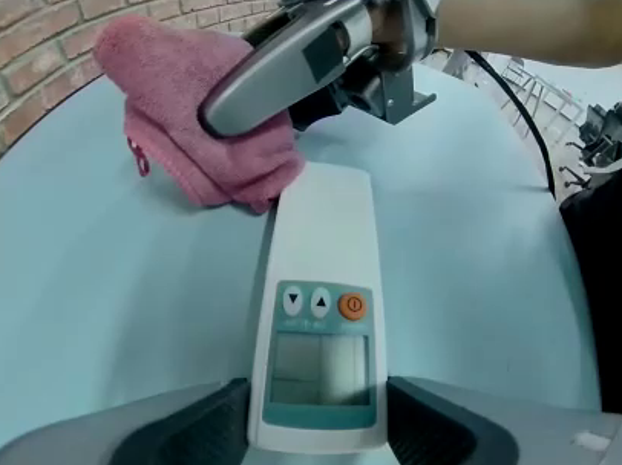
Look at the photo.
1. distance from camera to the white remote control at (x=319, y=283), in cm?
Approx. 10.2 centimeters.
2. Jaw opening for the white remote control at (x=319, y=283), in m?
Approx. 0.053 meters.
